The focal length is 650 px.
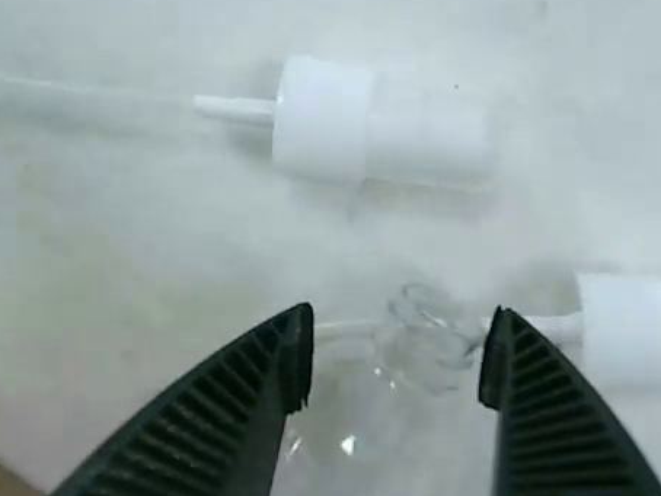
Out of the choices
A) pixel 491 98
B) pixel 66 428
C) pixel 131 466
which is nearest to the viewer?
pixel 131 466

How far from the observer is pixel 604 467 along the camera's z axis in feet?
0.291

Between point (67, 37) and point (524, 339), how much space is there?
0.392ft

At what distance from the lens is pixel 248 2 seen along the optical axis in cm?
14.1

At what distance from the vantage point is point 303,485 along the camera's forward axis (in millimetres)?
171

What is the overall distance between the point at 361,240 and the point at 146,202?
53 mm

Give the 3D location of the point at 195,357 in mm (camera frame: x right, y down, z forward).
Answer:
(-34, 28, 166)

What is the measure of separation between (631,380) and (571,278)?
25 mm

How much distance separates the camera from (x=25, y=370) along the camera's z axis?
0.577 ft

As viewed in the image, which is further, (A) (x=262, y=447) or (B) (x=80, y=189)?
(B) (x=80, y=189)

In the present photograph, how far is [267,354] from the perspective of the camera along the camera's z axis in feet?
0.397

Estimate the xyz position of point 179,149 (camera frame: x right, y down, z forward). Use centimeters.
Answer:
(-3.5, -2.3, 15.3)

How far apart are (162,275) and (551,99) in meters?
0.099

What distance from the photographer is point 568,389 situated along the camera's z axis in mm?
104

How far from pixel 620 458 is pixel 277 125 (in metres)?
0.091

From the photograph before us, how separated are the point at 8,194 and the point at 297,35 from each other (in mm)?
82

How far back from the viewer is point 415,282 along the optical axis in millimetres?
152

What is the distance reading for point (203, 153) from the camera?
15.2 centimetres

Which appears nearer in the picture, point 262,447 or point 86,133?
point 262,447

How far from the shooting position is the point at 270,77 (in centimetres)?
14.3

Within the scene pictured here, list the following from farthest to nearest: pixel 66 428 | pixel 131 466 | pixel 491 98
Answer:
pixel 66 428
pixel 491 98
pixel 131 466

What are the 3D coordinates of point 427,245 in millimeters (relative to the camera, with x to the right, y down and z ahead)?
(22, -1, 149)

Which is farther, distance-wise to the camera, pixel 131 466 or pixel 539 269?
pixel 539 269
